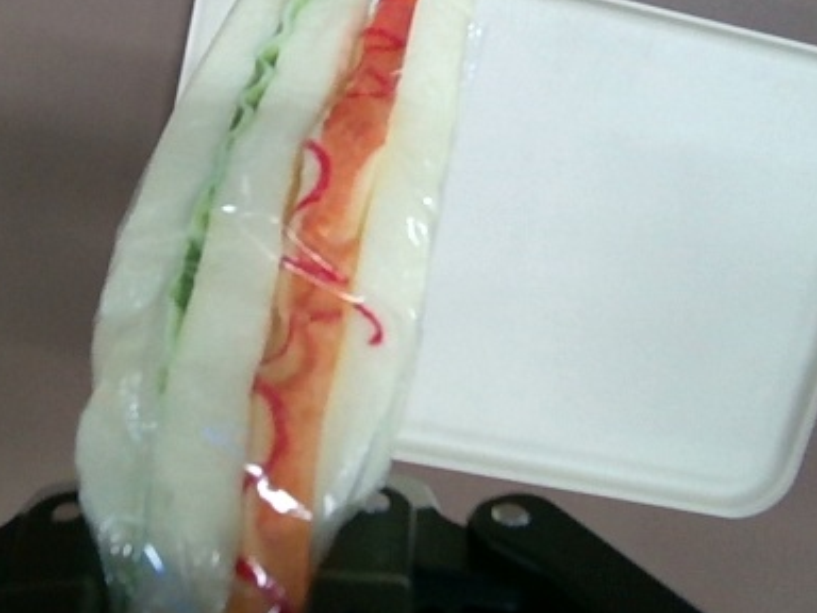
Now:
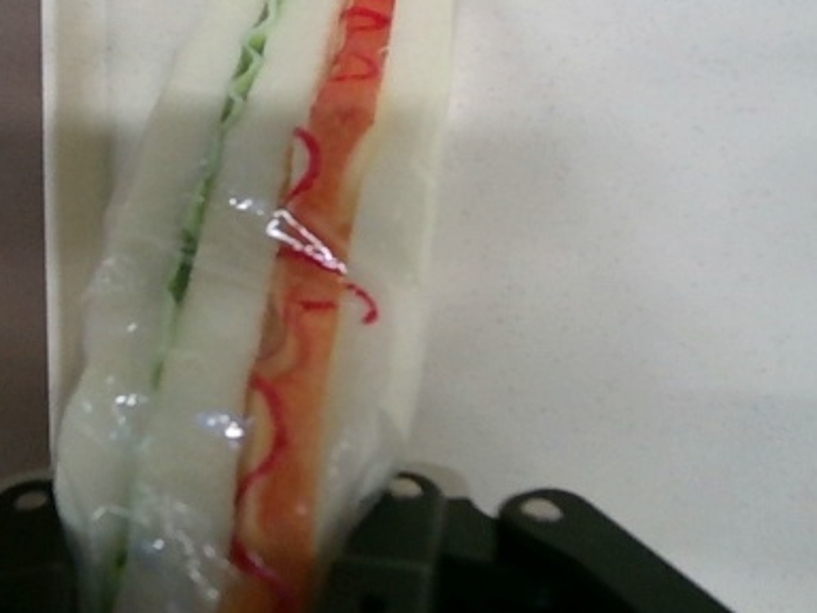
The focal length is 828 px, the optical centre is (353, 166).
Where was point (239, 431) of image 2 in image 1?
moved
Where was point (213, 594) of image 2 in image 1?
moved
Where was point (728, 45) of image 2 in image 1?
[487, 88]
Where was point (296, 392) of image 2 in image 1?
moved
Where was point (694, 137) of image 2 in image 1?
[468, 124]
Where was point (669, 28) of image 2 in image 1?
[464, 77]
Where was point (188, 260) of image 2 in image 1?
moved
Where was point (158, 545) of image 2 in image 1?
moved
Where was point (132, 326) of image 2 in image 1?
moved
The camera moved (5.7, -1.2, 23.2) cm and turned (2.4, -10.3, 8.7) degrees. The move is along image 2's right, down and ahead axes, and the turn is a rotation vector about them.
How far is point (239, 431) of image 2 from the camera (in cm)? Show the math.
Match in image 1: it moved, so can't triangulate
Depth by eye ≈ 10.7 cm
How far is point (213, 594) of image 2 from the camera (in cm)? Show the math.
Match in image 1: it moved, so can't triangulate
Depth by eye ≈ 9.8 cm
